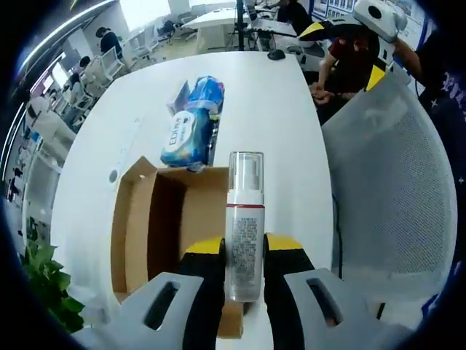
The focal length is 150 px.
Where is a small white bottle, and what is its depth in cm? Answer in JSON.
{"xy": [245, 200], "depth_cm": 10.7}
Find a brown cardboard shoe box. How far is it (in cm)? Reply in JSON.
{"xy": [169, 209], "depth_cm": 27.3}
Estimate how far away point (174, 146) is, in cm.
30.2
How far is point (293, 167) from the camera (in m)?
0.34
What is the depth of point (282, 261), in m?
0.07
